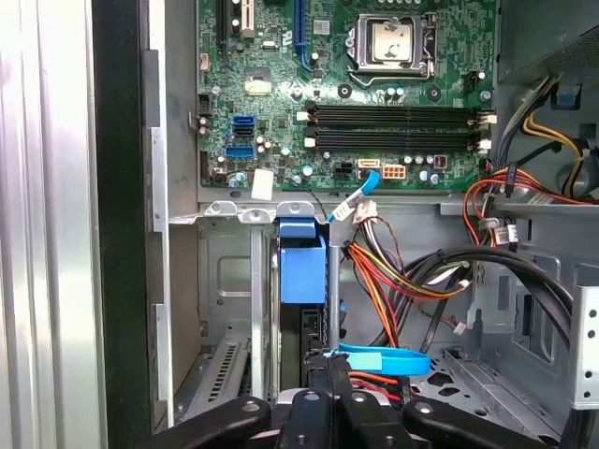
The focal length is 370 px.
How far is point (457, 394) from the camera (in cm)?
27.2
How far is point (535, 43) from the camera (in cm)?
27.1
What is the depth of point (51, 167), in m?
0.150
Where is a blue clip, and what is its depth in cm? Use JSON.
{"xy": [377, 360], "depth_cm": 19.1}
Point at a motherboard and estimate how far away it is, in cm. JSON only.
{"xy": [321, 93], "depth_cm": 30.7}
